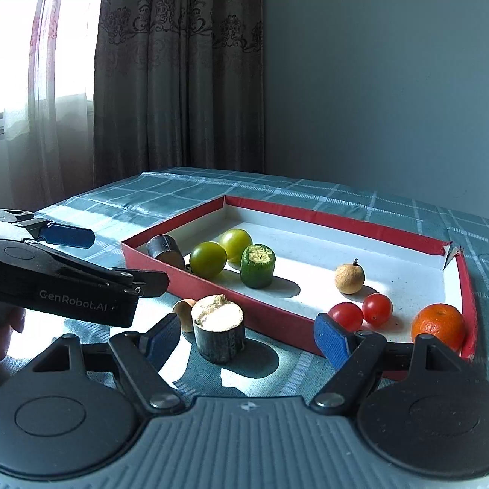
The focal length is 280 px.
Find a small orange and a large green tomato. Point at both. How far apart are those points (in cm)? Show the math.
Small orange: pixel (439, 319), depth ≈ 16.1 cm
Large green tomato: pixel (208, 257), depth ≈ 25.7 cm
Difference in the image plane ≈ 17.6 cm
Depth difference = 25.7 − 16.1 = 9.6 cm
Distance = √(difference in the image plane² + depth difference²) = √(17.6² + 9.6²) = 20.0 cm
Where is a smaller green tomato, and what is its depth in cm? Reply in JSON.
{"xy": [235, 240], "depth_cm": 28.2}
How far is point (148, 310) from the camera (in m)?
0.23
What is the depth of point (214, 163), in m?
1.14
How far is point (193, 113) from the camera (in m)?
1.01
